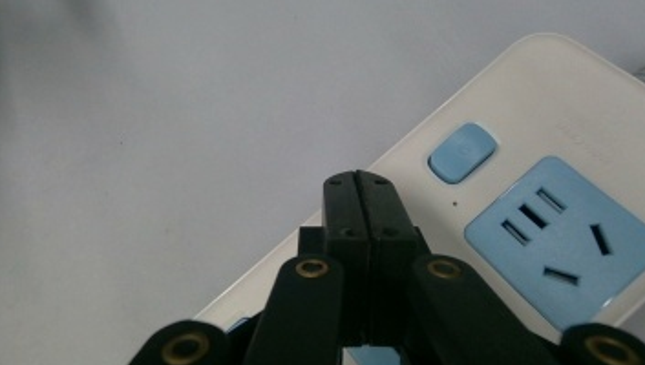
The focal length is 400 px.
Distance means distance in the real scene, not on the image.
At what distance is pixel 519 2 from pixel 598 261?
4.30 inches

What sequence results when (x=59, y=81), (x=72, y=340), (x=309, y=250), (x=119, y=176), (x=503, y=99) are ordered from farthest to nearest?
(x=59, y=81), (x=119, y=176), (x=72, y=340), (x=503, y=99), (x=309, y=250)

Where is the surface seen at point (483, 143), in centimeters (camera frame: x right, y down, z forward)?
(4.5, -1.1, 11.2)

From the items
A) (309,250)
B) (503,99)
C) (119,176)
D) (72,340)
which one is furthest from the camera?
(119,176)

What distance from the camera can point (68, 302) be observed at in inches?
6.20

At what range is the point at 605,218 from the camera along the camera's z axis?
10.0cm

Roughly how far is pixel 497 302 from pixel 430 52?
122 millimetres

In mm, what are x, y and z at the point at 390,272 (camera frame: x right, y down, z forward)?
(13, 17, 75)

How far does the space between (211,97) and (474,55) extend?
111 millimetres

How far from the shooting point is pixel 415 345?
0.069 m

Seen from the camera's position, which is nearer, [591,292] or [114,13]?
[591,292]

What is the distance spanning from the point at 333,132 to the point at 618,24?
0.365ft

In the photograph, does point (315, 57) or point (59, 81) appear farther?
point (59, 81)

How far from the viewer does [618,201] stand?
101 millimetres

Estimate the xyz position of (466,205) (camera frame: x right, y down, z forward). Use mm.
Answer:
(39, 6, 108)

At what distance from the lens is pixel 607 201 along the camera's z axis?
0.101 m

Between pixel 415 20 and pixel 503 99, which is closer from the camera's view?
pixel 503 99

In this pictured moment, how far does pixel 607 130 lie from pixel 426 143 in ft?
0.154

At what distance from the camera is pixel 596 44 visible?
0.474 ft

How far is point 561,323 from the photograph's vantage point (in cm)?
9.5

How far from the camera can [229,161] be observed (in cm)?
16.2

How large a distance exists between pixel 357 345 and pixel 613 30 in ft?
0.486

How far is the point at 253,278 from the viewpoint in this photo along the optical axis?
11.0cm
